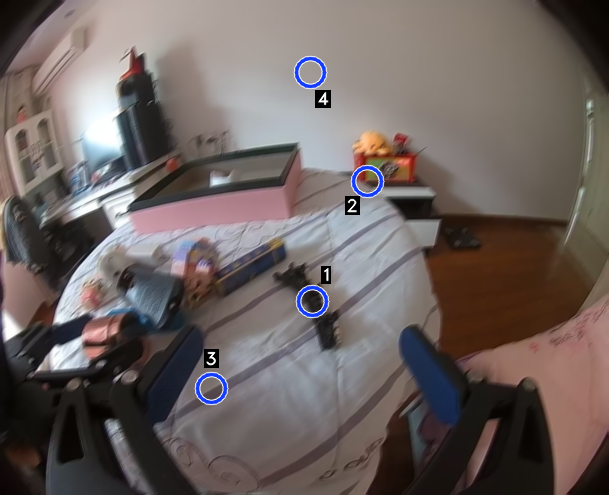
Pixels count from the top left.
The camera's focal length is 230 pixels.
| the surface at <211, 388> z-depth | 13 cm. |
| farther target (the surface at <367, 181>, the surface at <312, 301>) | The surface at <367, 181>. |
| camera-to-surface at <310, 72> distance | 100 cm. |
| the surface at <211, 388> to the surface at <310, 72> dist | 143 cm. |
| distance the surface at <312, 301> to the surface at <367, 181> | 117 cm. |
